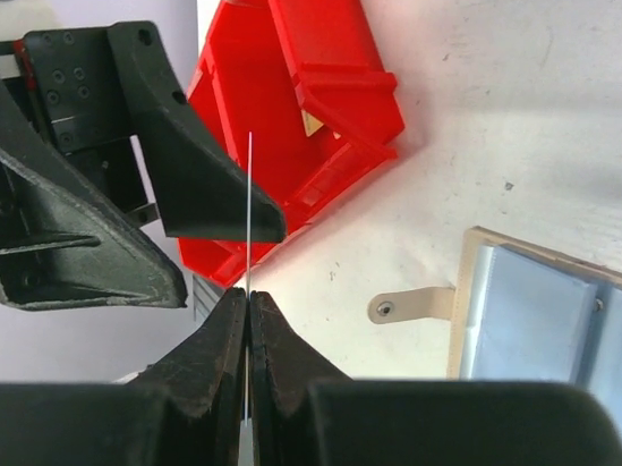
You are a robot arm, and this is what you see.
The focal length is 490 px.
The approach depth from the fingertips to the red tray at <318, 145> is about 24 centimetres.
